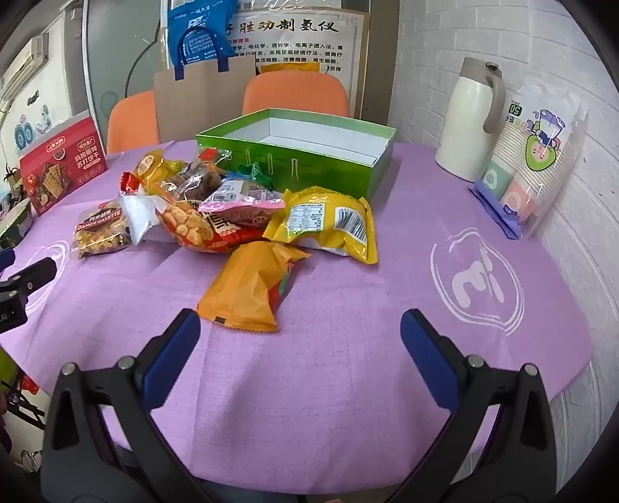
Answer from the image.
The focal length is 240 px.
Find an orange packet. Give the pixel, then the depth in inches.
(251, 286), 6.9 in
Where along the depth axis is the spot at (214, 440), counting from the camera?
Somewhere near 4.3 in.
Which is closer: the spot at (177, 346), the yellow packet at (329, 220)?
It looks like the spot at (177, 346) is nearer.
Give a pixel on an open green box, and its distance along the optical axis in inches.
(301, 154), 10.4 in
Guess how far the spot at (436, 327) is from the lens.
Estimated at 6.8 in.
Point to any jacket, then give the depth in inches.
I can't tell, because I don't see any jacket.
